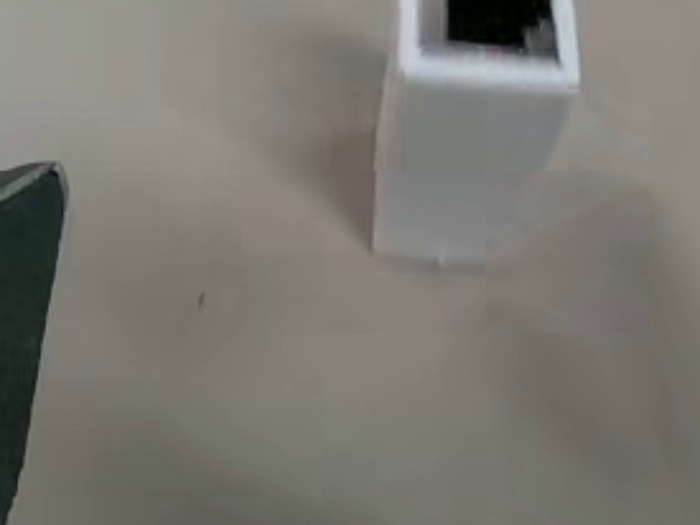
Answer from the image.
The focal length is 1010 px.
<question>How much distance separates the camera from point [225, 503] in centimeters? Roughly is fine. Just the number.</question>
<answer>10</answer>
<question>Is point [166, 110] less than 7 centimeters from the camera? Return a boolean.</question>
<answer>false</answer>
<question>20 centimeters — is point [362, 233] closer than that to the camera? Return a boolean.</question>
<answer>true</answer>
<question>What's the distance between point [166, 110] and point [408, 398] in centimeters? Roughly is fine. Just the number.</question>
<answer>5</answer>
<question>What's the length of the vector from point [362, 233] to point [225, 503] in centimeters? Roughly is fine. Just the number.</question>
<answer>3</answer>
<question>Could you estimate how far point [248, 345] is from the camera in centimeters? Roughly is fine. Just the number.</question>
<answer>11</answer>
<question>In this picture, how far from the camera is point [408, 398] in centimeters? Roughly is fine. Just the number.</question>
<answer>11</answer>
